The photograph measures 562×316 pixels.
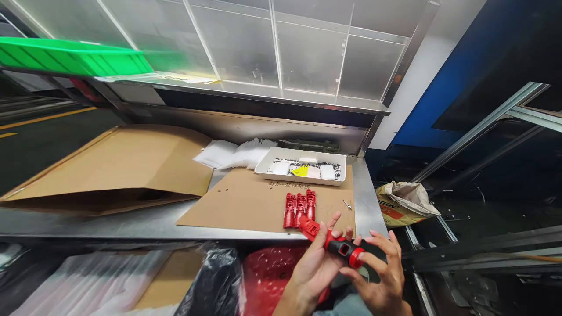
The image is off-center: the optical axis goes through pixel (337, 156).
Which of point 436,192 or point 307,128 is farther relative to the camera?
point 436,192

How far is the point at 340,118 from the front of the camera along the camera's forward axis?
1009mm

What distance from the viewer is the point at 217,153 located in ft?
2.249

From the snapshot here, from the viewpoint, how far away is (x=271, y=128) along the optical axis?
73.6 centimetres

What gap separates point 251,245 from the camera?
0.588 meters

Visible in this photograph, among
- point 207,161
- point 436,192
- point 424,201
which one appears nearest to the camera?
point 207,161

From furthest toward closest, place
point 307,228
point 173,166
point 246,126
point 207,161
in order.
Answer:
point 246,126 → point 207,161 → point 173,166 → point 307,228

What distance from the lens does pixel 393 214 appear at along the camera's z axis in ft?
3.406

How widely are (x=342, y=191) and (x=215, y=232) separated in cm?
45.4

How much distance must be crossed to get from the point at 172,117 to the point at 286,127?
0.564 metres

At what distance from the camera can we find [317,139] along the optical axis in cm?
76.7

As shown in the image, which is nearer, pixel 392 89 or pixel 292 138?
pixel 392 89

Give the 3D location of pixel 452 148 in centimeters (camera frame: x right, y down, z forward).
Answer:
(59.2, -5.7, 74.0)

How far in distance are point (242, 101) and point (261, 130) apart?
1.802 feet

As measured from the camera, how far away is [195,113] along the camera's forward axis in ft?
2.315

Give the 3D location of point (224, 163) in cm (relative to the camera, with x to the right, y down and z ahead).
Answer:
(-52.2, 4.3, 65.7)

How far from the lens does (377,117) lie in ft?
2.073

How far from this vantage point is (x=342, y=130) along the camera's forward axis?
75.1 centimetres

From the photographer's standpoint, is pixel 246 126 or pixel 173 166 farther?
pixel 246 126

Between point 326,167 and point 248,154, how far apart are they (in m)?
0.375

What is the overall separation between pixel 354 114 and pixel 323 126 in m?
0.336

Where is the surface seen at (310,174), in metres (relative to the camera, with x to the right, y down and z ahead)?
(-0.127, 0.107, 0.659)

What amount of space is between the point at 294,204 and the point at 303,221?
0.846 feet
